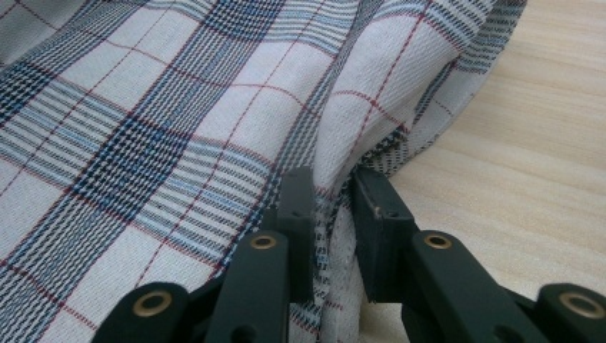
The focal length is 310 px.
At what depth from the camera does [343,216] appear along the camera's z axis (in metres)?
0.09

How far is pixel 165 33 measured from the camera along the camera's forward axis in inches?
6.00

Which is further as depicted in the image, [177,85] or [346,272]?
[177,85]

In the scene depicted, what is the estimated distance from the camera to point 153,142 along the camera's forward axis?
11.4cm

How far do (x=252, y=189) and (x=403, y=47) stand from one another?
0.06 meters

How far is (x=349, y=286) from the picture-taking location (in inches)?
3.14

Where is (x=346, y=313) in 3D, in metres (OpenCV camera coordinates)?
(0.011, 0.035, 0.077)

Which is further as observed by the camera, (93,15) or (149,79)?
(93,15)

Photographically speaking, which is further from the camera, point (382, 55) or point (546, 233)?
point (546, 233)

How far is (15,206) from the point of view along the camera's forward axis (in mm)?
108

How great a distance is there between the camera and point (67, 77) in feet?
0.47

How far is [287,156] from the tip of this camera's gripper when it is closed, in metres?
0.02

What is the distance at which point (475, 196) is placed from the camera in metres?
0.11

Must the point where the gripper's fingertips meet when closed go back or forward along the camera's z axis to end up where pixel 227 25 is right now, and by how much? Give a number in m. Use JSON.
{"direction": "forward", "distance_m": 0.036}

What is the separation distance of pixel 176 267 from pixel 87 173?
53mm

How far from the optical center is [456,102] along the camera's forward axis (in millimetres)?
100

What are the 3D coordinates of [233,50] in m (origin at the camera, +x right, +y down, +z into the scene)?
(-0.031, -0.054, 0.138)

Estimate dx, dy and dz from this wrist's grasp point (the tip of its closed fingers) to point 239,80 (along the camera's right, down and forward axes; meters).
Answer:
(-0.034, -0.043, 0.012)

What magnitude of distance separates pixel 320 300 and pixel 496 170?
0.09 m

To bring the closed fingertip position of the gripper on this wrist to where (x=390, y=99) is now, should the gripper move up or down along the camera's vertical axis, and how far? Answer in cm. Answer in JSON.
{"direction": "up", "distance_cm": 2.5}

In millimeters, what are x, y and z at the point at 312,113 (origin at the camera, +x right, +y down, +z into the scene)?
(3, -20, 107)

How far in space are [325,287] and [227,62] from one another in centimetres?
10.2

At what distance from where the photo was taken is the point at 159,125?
11.9 cm

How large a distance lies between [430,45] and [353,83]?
22 millimetres

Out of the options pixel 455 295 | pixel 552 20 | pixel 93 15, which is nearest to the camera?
pixel 455 295

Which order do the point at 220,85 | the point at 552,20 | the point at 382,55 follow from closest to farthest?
the point at 382,55 < the point at 220,85 < the point at 552,20

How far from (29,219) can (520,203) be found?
0.551ft
